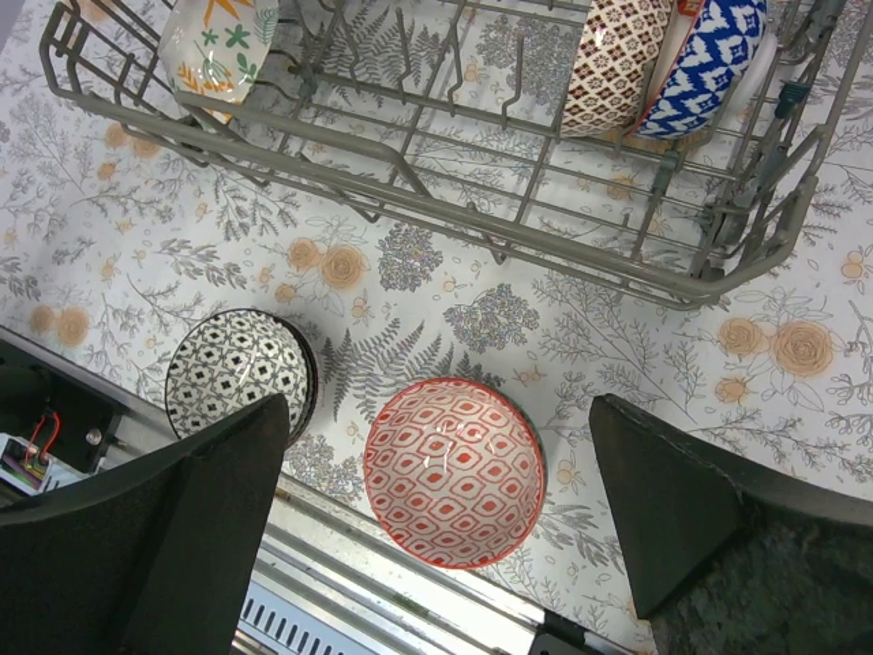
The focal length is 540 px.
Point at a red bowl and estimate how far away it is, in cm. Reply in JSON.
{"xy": [453, 457], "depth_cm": 35.6}
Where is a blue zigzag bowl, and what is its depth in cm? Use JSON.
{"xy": [719, 47], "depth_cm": 28.5}
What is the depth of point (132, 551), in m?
0.076
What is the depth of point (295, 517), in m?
0.441
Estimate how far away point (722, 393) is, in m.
0.380
